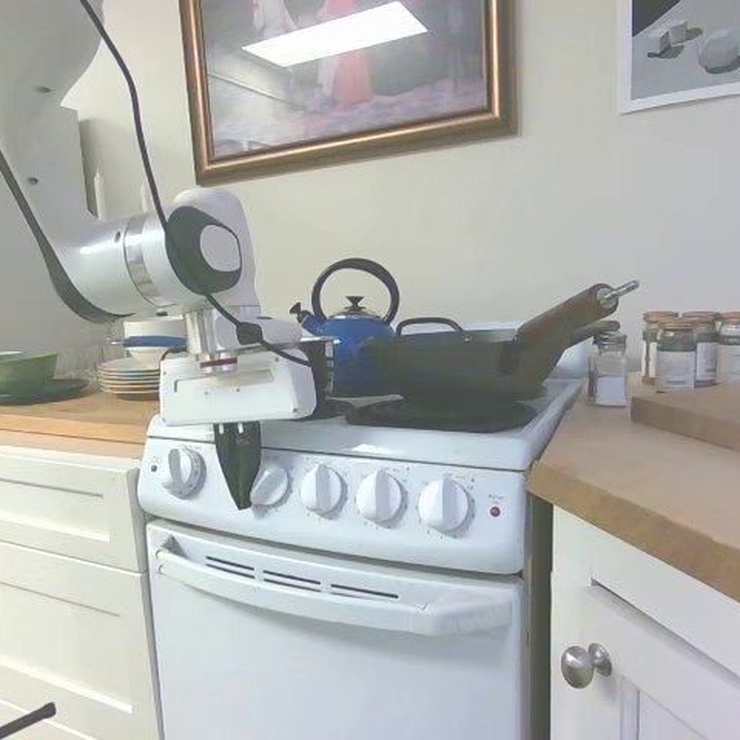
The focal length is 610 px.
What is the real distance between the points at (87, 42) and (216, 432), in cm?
39.3
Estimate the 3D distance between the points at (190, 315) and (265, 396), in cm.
12.0
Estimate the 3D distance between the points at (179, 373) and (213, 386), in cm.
5.1
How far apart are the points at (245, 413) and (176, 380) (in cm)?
10.7
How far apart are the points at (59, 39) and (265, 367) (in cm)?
33.4
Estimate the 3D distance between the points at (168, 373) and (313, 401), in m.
0.18
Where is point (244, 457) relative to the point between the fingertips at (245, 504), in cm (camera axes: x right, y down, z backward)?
0.1, -5.6, 1.8
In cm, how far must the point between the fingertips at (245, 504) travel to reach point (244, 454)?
6.3
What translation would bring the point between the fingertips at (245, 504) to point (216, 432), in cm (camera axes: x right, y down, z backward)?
-3.3, -8.2, 0.1
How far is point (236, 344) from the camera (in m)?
0.64
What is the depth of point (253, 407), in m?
0.65
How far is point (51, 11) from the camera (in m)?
0.43
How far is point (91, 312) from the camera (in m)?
0.61
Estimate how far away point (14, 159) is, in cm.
52.8
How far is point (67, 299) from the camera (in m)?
0.60
